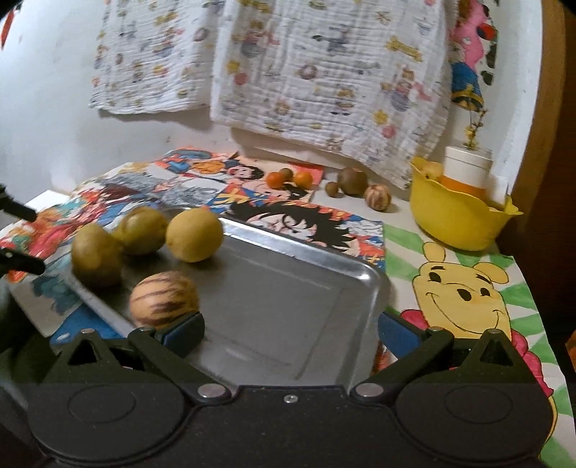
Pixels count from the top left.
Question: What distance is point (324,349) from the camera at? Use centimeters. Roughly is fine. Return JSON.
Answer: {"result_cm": 20}

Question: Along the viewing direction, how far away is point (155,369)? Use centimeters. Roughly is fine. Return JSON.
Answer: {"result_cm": 6}

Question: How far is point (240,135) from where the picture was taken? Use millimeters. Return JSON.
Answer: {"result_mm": 541}

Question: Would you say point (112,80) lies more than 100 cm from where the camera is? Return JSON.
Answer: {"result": false}

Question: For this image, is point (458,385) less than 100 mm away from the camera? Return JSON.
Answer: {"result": true}

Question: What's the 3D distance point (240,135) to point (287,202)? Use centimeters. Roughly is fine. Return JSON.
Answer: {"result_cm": 23}

